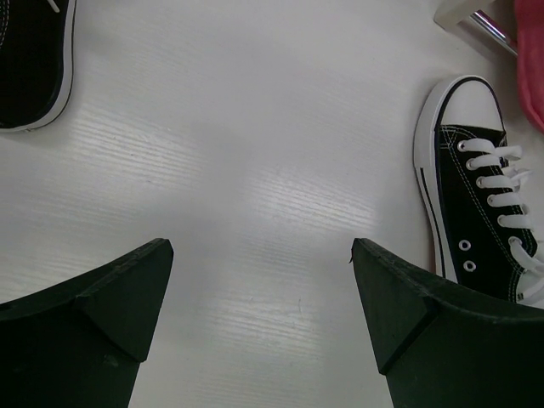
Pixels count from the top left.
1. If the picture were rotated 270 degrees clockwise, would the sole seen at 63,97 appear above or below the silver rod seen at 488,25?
below
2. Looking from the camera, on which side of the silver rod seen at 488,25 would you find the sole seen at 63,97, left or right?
left
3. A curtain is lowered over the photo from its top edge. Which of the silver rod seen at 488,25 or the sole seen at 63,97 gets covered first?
the silver rod
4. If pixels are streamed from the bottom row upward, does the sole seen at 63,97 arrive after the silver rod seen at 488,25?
no
